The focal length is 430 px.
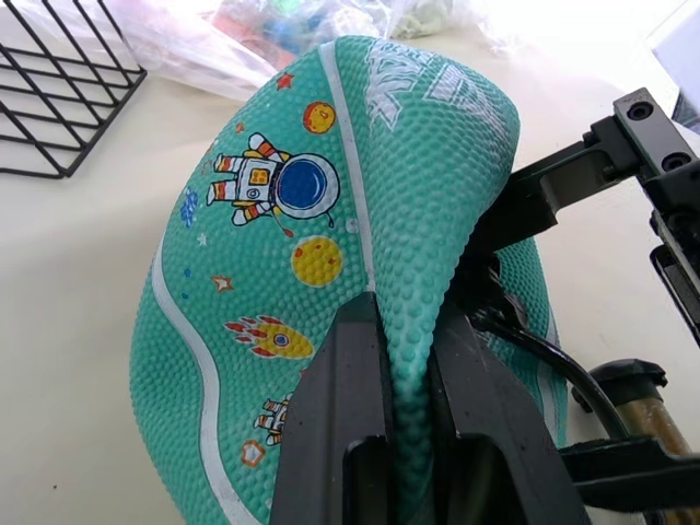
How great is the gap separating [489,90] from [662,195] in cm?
5.4

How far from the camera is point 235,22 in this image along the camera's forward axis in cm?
40.2

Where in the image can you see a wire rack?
[55,97]

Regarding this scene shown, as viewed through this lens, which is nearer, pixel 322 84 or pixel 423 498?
pixel 423 498

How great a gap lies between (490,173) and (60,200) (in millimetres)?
252

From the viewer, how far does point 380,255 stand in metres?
0.083

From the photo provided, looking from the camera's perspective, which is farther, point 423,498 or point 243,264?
point 243,264

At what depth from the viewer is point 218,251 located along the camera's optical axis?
4.66 inches

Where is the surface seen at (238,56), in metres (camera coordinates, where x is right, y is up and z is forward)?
(-0.088, 0.162, 0.332)

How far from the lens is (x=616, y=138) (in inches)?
5.18

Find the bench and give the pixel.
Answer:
(66, 284)

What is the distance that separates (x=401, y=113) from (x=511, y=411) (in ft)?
0.209

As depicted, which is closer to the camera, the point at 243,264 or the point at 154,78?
the point at 243,264

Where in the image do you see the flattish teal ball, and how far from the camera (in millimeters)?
(295, 263), 114 millimeters

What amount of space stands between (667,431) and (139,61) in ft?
1.366

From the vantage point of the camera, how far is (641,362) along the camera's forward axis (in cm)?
22.2

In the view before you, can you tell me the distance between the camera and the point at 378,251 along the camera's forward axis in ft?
0.278

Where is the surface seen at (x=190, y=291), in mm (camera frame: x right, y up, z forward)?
(-46, -8, 122)

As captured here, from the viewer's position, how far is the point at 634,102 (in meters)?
0.129

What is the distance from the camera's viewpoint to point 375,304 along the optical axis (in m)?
0.082
